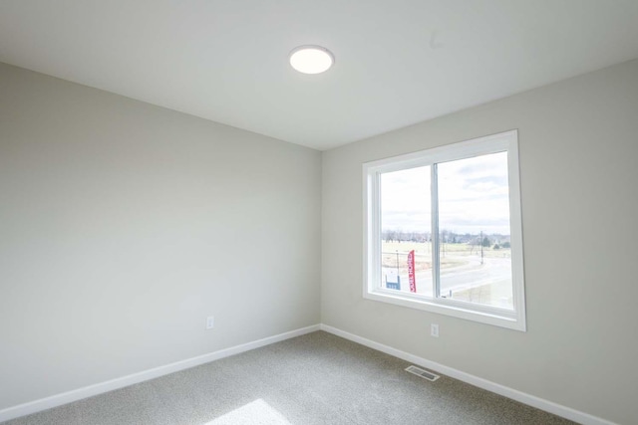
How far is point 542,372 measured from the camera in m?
2.34

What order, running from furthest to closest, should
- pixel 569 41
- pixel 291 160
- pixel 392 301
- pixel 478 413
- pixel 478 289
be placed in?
pixel 291 160 → pixel 392 301 → pixel 478 289 → pixel 478 413 → pixel 569 41

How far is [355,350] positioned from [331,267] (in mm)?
1094

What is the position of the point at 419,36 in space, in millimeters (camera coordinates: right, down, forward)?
(605, -1066, 1855)

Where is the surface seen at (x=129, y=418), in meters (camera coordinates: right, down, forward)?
(-1.34, 1.45, 2.16)

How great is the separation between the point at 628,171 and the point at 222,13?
2757 millimetres

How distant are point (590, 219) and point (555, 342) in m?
0.95

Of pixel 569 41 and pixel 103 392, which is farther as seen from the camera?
pixel 103 392

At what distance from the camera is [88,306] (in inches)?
97.0

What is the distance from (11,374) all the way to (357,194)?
343 centimetres

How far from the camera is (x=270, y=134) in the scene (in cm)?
371

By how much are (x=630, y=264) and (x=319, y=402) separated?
239 centimetres

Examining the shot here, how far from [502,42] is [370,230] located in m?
2.31

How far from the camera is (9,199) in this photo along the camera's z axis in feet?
7.19

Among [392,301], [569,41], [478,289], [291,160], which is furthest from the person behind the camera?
[291,160]

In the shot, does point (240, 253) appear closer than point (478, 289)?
No

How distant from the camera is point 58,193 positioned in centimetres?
238

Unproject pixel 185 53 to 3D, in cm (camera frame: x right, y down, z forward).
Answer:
(-89, -107, 205)

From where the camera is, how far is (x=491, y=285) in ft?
9.05

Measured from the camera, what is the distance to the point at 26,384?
220cm

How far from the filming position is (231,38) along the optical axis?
189 centimetres

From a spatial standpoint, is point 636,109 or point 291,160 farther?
point 291,160

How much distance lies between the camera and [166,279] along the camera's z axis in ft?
9.50
